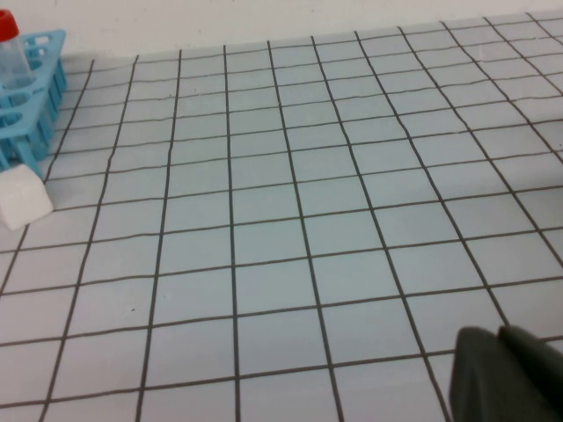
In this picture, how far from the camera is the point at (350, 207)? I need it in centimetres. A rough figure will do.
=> Estimated at 38 centimetres.
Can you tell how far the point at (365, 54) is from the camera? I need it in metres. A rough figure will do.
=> 0.56 metres.
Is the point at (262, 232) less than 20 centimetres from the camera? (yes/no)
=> no
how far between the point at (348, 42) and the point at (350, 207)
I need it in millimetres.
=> Close to 277 millimetres.
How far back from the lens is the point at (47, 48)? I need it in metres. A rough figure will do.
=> Depth: 0.50 metres.
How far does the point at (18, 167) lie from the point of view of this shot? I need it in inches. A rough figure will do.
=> I'd say 15 inches.
